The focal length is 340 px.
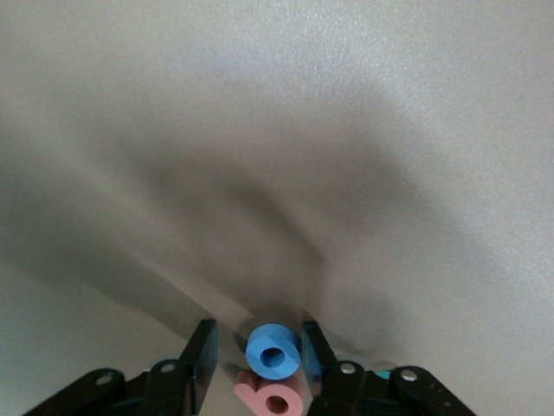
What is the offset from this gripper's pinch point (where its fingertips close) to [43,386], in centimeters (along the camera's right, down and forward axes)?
(-11.3, 2.9, 0.9)

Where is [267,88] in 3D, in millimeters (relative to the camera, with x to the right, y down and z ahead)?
(-4, -44, 121)

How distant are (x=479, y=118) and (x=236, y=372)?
0.150 m

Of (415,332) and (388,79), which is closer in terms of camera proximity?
(388,79)

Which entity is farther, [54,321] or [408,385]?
[54,321]

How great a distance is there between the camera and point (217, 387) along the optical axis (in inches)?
6.49

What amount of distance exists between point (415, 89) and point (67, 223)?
15.0cm

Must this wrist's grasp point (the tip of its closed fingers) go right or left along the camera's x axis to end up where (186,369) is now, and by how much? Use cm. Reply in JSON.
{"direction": "left", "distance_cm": 2.3}

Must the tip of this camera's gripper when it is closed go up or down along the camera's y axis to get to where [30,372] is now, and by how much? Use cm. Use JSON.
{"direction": "down", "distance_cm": 2.0}

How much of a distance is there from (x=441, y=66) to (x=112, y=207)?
137 mm

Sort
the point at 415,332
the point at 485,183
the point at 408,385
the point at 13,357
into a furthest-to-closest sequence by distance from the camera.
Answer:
the point at 13,357 → the point at 415,332 → the point at 485,183 → the point at 408,385

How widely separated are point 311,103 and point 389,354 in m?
0.115

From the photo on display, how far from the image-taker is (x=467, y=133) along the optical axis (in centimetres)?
12.0

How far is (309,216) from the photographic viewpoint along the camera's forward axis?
0.134 m

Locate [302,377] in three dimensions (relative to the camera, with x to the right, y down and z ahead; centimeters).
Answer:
(1.1, 8.1, 16.4)

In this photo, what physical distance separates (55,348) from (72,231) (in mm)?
66

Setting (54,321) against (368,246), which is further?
(54,321)

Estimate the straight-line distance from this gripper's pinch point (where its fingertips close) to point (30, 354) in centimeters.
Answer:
11.5

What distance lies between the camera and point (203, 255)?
14.3 cm

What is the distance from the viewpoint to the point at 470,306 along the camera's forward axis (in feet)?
0.463

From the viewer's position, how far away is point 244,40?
117 mm

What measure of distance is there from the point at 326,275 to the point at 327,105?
0.224 ft

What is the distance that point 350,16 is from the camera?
0.112m

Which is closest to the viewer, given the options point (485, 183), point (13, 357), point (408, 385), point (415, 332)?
point (408, 385)

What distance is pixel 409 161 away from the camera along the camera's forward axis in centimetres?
12.5

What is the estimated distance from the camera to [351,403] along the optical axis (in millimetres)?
97

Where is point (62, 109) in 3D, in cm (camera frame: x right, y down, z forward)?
(-8.4, -4.0, 12.9)
